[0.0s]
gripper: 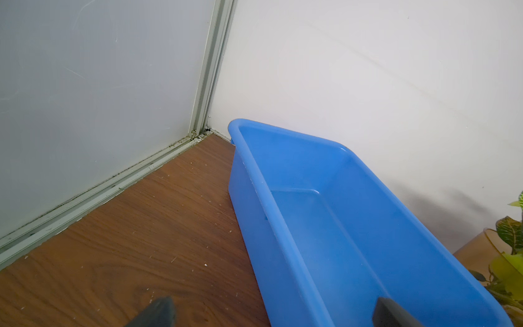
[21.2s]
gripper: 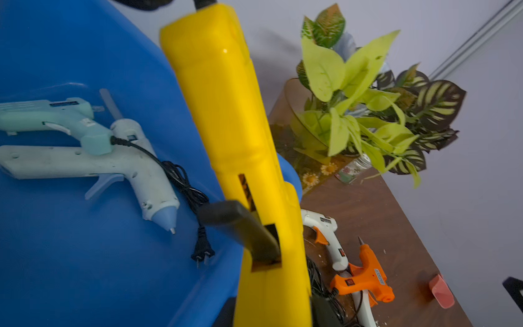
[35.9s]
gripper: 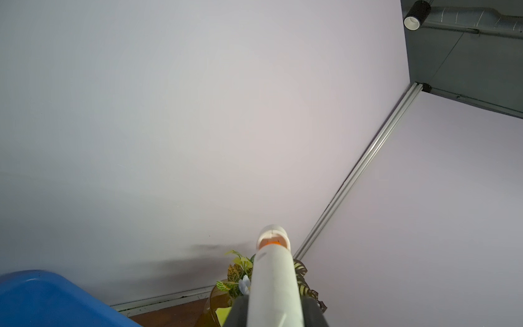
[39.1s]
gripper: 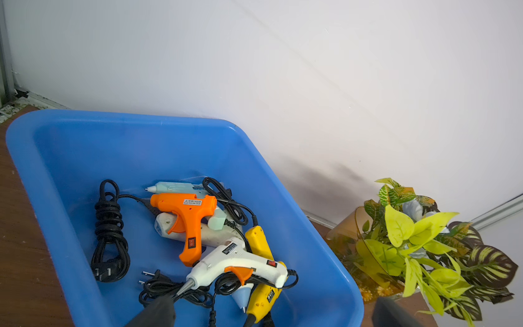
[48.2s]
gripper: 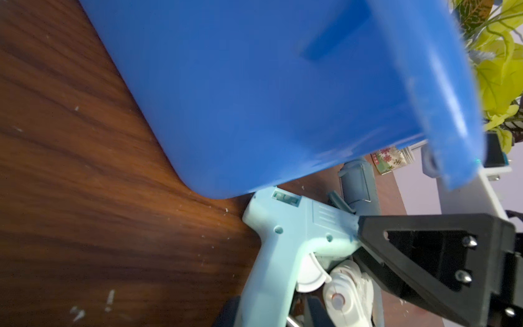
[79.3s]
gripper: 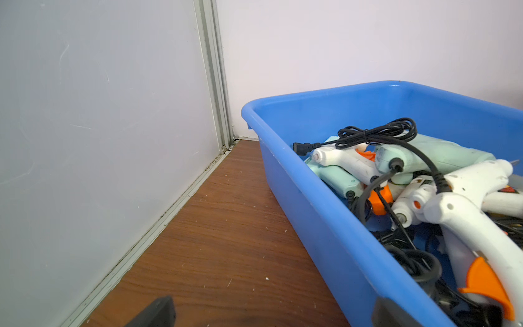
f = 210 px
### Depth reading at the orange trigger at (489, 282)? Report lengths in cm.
approximately 14.0 centimetres

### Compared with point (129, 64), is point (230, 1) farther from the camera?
yes

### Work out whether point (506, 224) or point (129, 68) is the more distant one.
point (129, 68)

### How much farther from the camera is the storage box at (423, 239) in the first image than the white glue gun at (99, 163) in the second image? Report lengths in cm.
7.3 centimetres

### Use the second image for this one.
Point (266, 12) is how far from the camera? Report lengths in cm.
approximately 37.8 centimetres

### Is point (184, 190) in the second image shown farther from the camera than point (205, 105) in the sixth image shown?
no

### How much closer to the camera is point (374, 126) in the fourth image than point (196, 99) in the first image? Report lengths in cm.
7.4 centimetres

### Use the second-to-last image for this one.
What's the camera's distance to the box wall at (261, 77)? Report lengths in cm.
approximately 6.9 centimetres

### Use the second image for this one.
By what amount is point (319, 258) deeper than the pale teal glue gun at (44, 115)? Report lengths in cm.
approximately 11.8 centimetres

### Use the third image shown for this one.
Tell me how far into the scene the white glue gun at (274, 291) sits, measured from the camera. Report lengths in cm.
approximately 7.3 centimetres

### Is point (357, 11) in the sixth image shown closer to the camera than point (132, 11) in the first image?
no

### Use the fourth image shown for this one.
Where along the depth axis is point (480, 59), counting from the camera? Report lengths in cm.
approximately 36.3 centimetres

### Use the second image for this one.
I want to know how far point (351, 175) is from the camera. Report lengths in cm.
approximately 55.2 centimetres

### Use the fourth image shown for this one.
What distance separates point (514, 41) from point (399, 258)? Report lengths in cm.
approximately 38.6 centimetres

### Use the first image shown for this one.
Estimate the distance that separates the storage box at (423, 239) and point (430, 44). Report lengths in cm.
approximately 32.4 centimetres

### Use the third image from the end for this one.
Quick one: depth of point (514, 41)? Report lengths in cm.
approximately 34.7 centimetres

